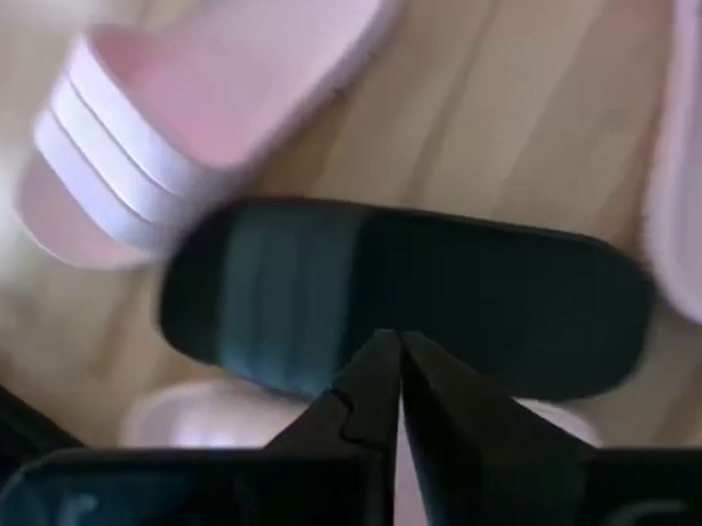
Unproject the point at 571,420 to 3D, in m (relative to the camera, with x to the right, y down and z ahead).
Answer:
(0.107, 0.077, 0.228)

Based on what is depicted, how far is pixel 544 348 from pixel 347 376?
166mm

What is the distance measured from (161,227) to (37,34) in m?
0.171

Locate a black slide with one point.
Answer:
[411,298]

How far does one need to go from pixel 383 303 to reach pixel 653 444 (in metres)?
0.159

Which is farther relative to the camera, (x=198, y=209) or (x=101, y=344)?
(x=101, y=344)

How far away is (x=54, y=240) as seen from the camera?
30.3 cm

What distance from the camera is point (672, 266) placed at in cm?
22.4

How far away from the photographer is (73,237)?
0.302 metres

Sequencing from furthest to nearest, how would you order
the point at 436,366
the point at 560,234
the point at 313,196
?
the point at 313,196 > the point at 560,234 > the point at 436,366

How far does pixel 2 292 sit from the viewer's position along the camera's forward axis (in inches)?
12.96

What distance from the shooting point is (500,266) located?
0.220m

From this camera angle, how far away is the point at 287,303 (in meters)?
0.220

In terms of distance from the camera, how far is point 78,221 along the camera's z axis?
30.3 cm

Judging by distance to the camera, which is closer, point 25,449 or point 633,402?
point 633,402

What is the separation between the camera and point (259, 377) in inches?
9.05

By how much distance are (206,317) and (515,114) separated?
7.36 inches

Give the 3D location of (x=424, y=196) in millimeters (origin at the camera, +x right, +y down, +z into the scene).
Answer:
(39, -35, 252)
